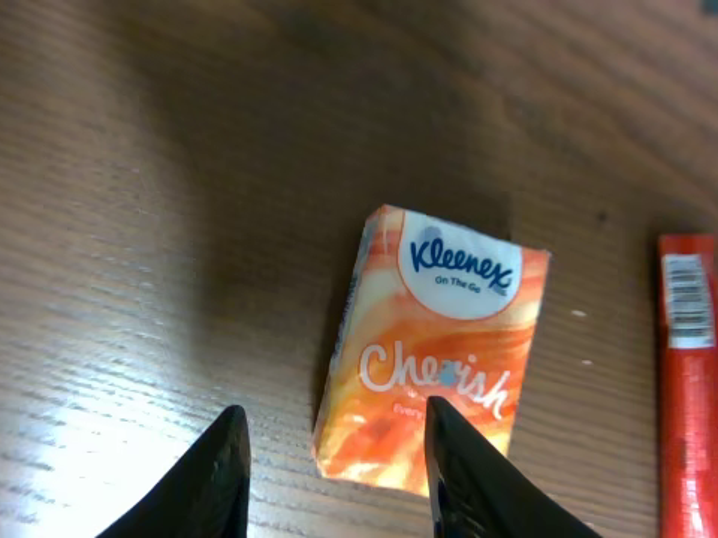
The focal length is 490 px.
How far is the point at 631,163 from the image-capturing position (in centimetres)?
18.2

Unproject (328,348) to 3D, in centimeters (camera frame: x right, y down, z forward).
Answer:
(-1.0, 2.5, 15.2)

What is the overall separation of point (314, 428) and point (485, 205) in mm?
92

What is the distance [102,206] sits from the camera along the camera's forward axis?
133 mm

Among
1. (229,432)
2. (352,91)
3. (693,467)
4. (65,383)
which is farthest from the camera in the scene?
(693,467)

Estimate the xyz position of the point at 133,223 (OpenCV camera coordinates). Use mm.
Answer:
(-65, -13, 135)

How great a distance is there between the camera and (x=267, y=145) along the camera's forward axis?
146mm

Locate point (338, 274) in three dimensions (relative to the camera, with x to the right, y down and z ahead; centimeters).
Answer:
(-0.7, 0.2, 15.2)

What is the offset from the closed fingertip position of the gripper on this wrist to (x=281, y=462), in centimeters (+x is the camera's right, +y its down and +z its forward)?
(-1.7, 2.5, 5.3)

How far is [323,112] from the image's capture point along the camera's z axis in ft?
0.49

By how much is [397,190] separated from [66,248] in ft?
0.33

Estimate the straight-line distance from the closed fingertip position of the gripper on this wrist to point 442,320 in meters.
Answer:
0.05

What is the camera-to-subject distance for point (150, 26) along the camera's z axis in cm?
13.6

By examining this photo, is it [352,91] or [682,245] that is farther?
[682,245]

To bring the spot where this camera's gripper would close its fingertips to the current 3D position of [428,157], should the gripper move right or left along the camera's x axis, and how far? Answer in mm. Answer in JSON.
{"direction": "right", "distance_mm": 29}

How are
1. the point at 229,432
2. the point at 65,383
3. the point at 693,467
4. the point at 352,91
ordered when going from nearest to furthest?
1. the point at 229,432
2. the point at 65,383
3. the point at 352,91
4. the point at 693,467

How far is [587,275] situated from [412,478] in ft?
0.32

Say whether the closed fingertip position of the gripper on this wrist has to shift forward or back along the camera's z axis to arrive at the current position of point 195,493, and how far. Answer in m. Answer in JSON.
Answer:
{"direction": "back", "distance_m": 0.034}

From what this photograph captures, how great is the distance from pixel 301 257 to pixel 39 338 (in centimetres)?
7.7

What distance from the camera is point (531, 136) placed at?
171 mm

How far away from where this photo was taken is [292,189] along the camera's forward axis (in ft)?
0.48

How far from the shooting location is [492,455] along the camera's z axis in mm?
71

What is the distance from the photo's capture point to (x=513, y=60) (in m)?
0.17

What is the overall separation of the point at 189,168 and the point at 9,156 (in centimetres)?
4.8

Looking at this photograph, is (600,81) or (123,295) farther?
(600,81)

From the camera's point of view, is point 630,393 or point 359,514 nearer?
point 359,514

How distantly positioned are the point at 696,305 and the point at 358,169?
128 millimetres
